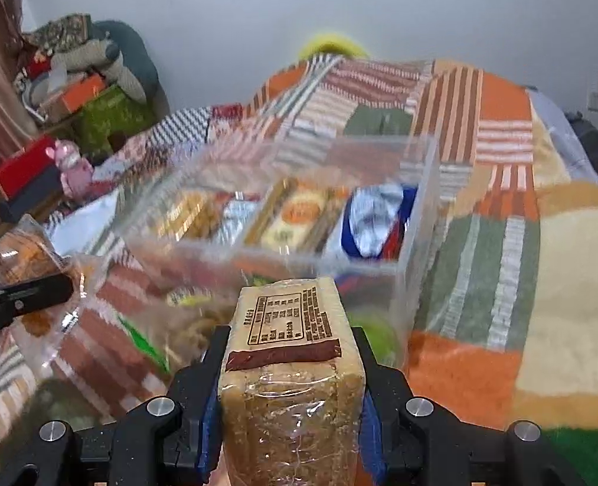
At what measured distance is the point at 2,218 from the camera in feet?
3.193

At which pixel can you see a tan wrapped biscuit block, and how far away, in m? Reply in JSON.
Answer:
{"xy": [290, 390], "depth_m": 0.081}

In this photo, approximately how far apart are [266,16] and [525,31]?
1131mm

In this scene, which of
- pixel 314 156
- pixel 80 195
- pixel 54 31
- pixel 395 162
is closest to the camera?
pixel 395 162

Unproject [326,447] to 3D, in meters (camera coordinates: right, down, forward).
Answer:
(0.008, 0.054, 0.085)

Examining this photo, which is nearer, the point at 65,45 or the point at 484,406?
the point at 484,406

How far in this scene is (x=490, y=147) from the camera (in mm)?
530

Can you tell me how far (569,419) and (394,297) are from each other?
139 millimetres

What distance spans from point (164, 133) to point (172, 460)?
3.919ft

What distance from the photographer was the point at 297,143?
34.5 centimetres

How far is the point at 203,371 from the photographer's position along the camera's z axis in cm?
8.9

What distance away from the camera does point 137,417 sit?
68 mm

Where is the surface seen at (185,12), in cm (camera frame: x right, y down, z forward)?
(-52.2, -109.4, 141.3)

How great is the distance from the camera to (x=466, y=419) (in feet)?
0.584

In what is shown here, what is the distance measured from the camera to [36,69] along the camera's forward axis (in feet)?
4.749

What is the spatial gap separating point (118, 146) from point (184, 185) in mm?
1110

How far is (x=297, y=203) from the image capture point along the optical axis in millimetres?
301

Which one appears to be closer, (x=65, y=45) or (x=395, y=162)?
(x=395, y=162)
